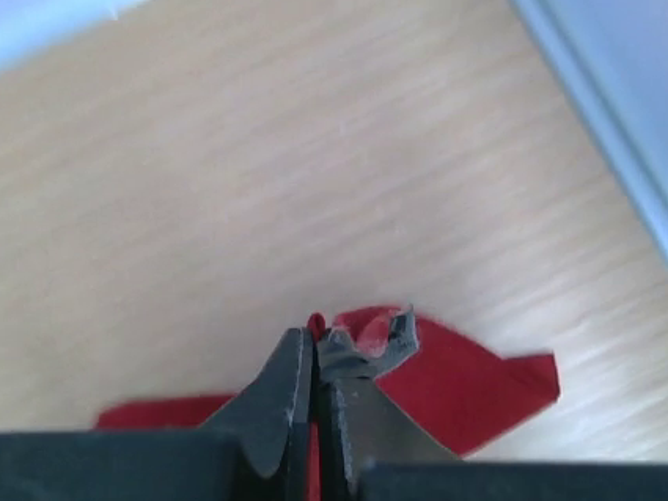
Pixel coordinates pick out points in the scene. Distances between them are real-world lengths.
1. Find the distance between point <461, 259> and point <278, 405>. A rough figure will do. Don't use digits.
seventeen inches
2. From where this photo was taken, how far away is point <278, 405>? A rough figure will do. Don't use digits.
four inches
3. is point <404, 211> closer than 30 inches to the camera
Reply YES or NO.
YES
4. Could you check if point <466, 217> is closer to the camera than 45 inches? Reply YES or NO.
YES
